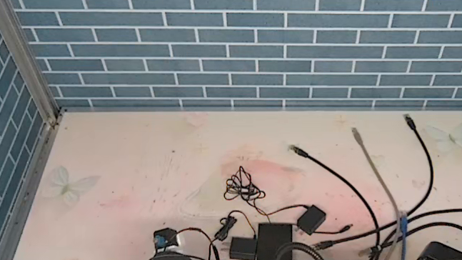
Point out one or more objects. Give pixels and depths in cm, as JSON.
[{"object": "black short ethernet cable", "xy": [296, 150], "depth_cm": 115.9}, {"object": "black power adapter", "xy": [313, 216], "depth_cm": 103.6}]
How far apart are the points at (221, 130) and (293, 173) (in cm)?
20.6
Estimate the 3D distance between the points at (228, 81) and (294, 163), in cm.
25.4
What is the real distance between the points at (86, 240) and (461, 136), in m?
0.843
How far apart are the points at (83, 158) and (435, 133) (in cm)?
79.1
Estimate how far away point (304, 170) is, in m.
1.134
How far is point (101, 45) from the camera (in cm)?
113.5
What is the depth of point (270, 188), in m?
1.100
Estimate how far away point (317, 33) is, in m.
1.110
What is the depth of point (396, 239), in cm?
101.4
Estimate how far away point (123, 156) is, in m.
1.153
